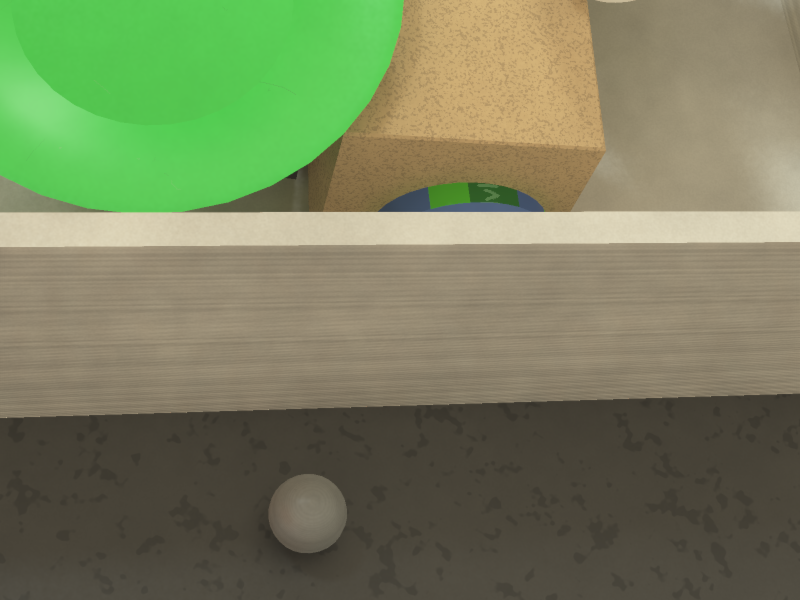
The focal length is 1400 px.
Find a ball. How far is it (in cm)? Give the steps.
Pixel: (307, 513)
Opposite edges: (268, 513), (346, 513)
Span in the image = 346 - 268 = 78 px
Actual span ≈ 2.5 cm
Depth = focal length × actual span / span in the image = 1400 × 2.5 / 78 = 44.9 cm
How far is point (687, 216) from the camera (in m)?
0.395
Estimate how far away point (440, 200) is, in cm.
45.2
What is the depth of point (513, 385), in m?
0.478
